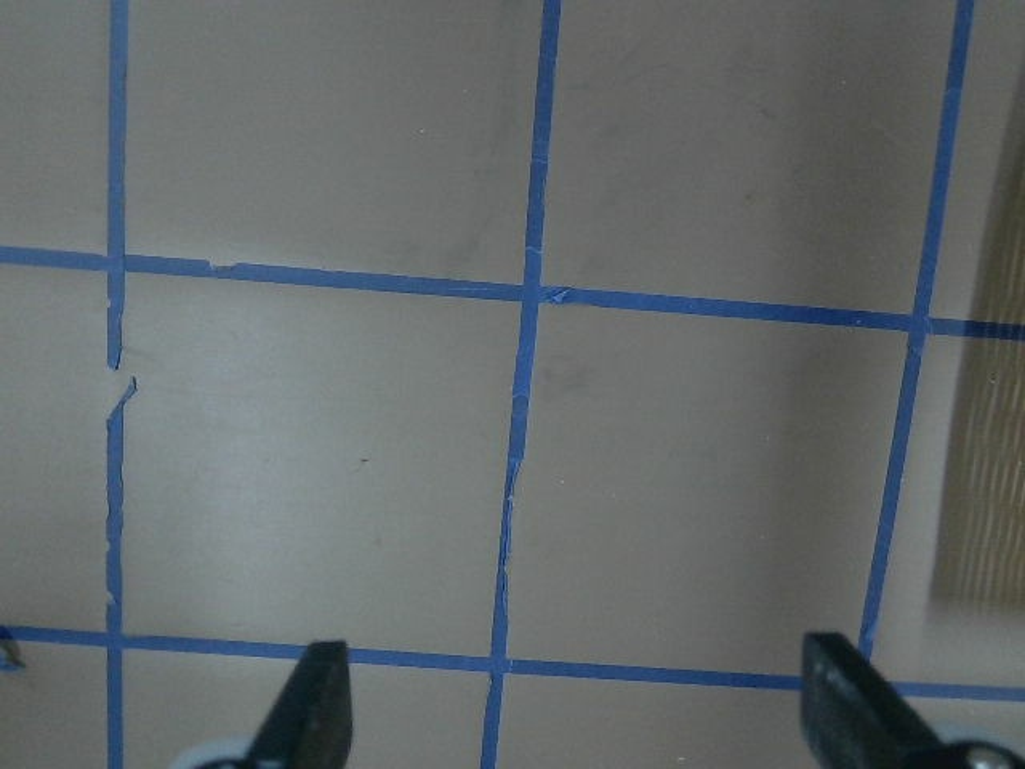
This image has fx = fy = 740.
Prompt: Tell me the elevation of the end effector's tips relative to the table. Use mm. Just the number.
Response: 296

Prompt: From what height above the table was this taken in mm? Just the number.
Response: 445

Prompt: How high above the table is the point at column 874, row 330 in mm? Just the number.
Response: 0

